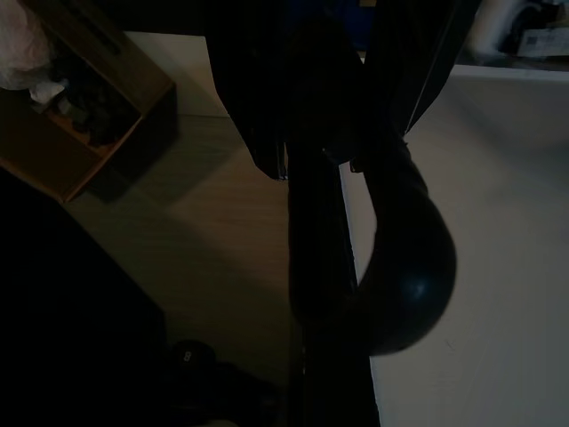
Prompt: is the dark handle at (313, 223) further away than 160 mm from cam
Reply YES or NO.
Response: NO

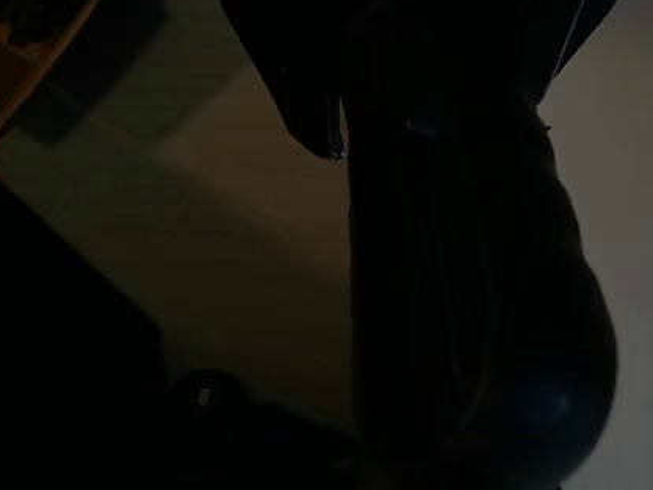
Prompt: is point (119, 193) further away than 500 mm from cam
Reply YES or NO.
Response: YES

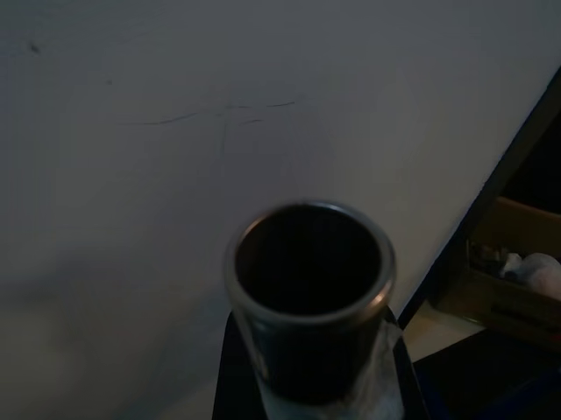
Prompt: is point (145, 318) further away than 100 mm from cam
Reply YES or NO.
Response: YES

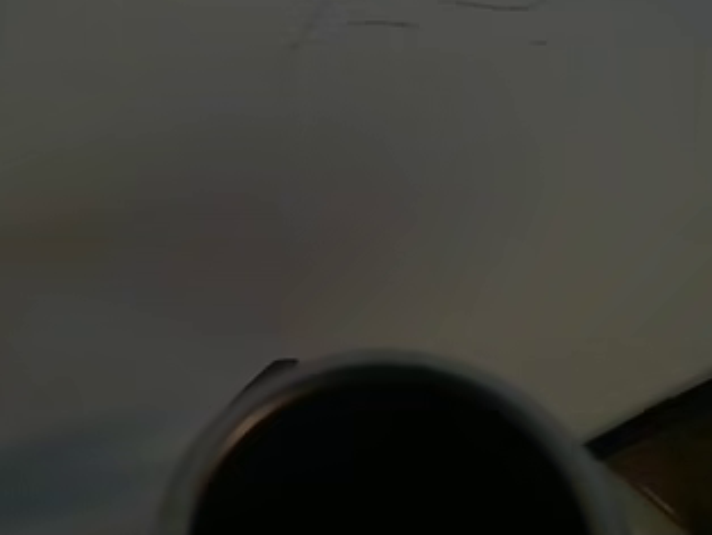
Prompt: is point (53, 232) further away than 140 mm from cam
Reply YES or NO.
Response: YES

